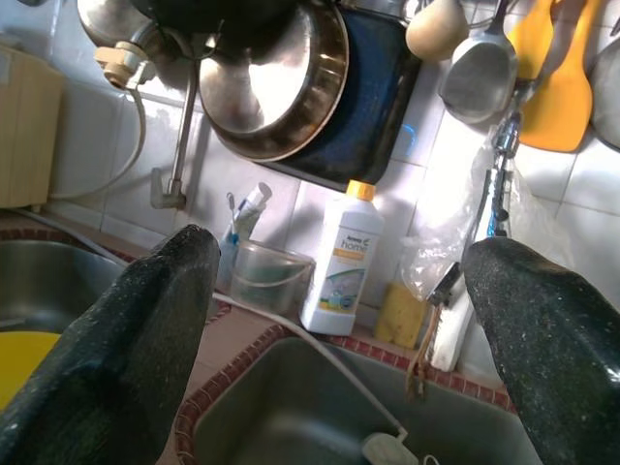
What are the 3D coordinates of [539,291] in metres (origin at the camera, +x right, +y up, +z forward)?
(0.042, -0.013, 0.072)

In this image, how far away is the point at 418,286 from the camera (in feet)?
1.75

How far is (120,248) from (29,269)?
0.14 metres

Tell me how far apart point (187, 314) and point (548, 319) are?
68mm

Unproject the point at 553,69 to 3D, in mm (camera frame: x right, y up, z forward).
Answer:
(319, 204, 515)

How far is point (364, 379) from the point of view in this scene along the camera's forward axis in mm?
558

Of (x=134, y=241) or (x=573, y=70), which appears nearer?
(x=573, y=70)

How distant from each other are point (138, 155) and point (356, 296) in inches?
17.70

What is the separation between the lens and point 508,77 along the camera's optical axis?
49.4 cm

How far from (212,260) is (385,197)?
54.7 centimetres

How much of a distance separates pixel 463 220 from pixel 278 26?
0.37 meters

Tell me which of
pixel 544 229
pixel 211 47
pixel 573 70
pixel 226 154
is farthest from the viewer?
pixel 226 154

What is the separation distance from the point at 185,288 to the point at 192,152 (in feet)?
2.20

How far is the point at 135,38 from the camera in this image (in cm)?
52.3

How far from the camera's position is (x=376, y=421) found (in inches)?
21.72

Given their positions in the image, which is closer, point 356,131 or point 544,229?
point 544,229

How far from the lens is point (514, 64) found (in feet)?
1.59

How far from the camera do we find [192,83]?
2.163 feet

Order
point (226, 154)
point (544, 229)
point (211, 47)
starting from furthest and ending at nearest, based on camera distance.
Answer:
point (226, 154) > point (211, 47) > point (544, 229)

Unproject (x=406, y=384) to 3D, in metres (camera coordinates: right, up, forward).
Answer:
(0.132, -0.225, 0.544)

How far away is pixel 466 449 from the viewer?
1.729 feet

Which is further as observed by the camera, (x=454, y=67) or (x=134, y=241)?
(x=134, y=241)

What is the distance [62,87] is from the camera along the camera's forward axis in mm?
747
